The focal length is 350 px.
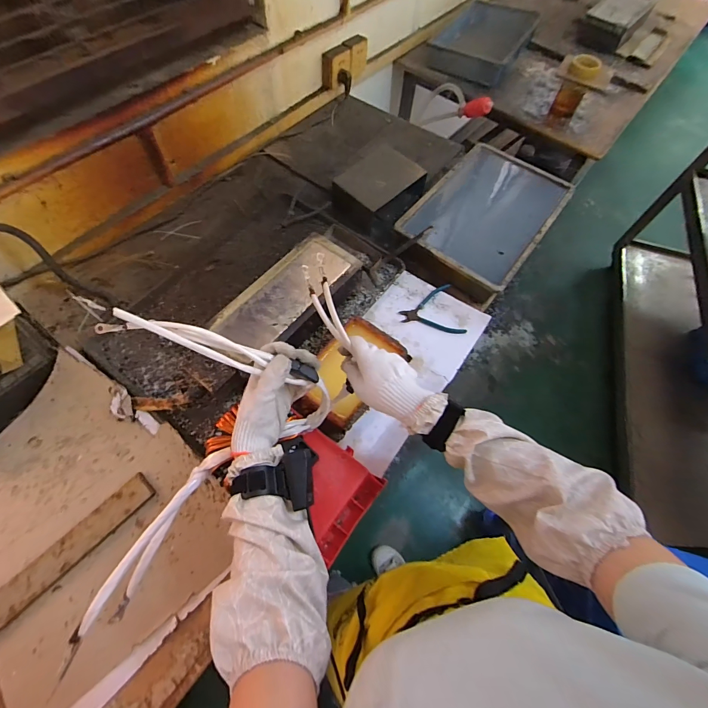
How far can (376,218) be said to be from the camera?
963mm

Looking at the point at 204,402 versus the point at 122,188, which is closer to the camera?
the point at 204,402

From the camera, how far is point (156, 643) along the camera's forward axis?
0.55m

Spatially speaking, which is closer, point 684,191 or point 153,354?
point 153,354

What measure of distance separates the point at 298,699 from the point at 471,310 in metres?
0.71

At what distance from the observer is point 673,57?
1482 millimetres

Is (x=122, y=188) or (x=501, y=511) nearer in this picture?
(x=501, y=511)

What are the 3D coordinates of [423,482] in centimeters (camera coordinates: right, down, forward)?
(28.8, 53.3, 145.7)

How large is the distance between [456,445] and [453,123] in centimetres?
223.7

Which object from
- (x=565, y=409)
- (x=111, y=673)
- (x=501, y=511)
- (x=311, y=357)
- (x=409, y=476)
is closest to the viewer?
(x=501, y=511)

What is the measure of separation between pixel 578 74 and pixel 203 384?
4.993 feet

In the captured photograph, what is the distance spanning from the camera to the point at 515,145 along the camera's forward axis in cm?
217.4

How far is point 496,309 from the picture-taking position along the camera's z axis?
6.168 ft

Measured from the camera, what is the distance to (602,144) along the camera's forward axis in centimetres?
116.7

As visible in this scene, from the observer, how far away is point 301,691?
0.969 feet

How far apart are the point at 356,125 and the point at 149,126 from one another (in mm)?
638

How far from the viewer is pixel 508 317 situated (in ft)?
6.07

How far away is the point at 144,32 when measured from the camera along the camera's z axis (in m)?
0.71

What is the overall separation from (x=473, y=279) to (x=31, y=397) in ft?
3.07

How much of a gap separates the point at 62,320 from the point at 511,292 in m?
2.00

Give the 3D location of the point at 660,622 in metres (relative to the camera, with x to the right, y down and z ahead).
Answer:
(0.209, 0.183, 0.240)

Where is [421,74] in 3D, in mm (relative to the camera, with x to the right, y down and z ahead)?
(269, -1109, 1395)

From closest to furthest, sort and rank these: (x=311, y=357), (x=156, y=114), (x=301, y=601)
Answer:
(x=301, y=601), (x=311, y=357), (x=156, y=114)
